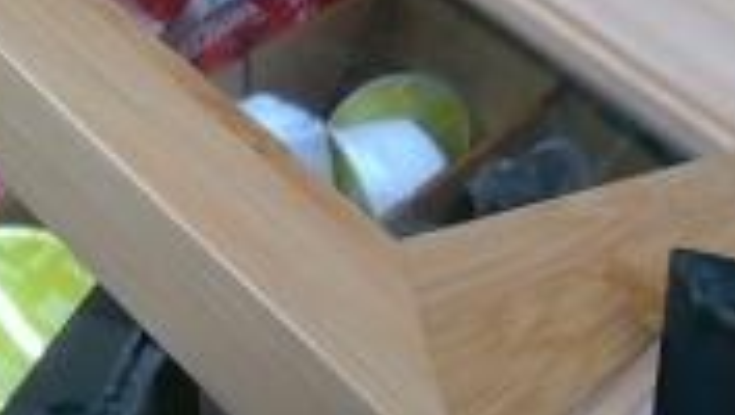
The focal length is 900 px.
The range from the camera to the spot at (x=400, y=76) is 12 in.
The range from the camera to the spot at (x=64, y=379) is 3 in.
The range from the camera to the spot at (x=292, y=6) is 12 in.
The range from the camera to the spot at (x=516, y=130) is 11 in.
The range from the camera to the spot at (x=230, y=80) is 11 in.
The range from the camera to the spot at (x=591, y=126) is 11 in.
